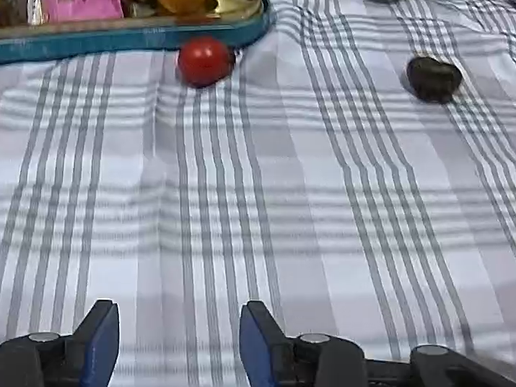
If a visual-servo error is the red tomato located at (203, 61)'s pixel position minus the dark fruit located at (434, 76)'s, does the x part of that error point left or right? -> Left.
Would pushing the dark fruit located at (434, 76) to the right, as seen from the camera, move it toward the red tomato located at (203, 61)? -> No.
